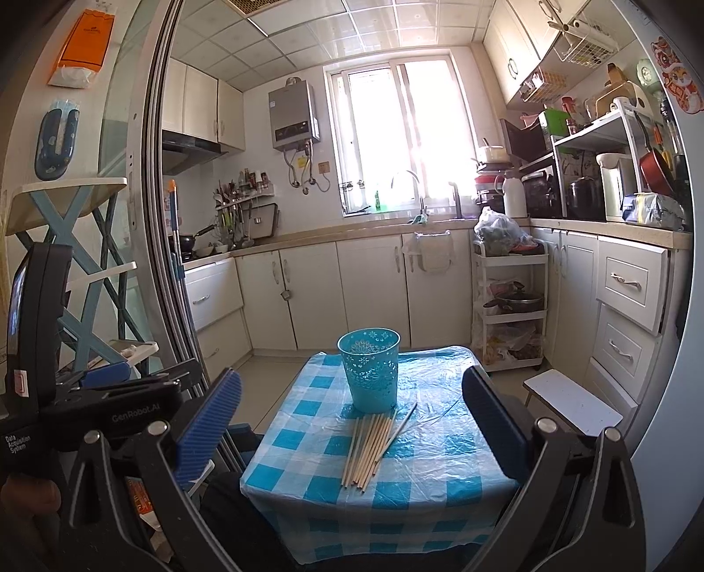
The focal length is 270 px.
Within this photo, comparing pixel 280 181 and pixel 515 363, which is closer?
pixel 515 363

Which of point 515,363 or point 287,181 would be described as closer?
point 515,363

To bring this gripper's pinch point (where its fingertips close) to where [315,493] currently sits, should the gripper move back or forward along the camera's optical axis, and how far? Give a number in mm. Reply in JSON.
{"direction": "forward", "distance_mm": 219}

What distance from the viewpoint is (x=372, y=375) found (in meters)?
0.520

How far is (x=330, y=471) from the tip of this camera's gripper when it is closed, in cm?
38.4

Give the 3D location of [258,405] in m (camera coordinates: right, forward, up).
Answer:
(-0.502, 1.305, -0.587)

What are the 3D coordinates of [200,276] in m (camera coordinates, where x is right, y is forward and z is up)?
(-0.852, 1.348, 0.112)

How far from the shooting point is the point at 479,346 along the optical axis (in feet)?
4.206

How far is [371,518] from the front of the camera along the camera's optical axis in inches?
12.70

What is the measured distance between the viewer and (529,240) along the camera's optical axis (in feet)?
3.522

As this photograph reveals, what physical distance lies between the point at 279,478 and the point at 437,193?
78.29 inches

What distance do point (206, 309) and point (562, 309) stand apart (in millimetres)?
1846

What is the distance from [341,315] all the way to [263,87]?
213.0cm

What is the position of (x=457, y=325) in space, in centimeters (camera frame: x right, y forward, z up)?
(60.8, 148.3, -16.9)

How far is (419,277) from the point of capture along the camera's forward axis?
1460mm

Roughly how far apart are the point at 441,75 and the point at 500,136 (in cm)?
72.8

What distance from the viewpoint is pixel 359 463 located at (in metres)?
0.407

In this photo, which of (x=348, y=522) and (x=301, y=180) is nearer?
(x=348, y=522)

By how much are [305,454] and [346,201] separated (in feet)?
6.179

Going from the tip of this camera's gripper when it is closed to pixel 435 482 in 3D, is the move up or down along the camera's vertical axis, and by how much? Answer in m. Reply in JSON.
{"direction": "down", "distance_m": 0.256}

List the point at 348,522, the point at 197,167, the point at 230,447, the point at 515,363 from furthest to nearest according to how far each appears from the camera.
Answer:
1. the point at 197,167
2. the point at 515,363
3. the point at 230,447
4. the point at 348,522

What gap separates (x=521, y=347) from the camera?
1.200 m

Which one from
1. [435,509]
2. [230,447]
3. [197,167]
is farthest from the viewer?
[197,167]

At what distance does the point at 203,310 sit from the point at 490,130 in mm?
2295

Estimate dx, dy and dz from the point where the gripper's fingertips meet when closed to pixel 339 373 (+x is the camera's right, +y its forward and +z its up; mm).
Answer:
(-40, 609, -181)

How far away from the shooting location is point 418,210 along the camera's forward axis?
1911 mm

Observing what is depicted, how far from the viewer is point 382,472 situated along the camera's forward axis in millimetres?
383
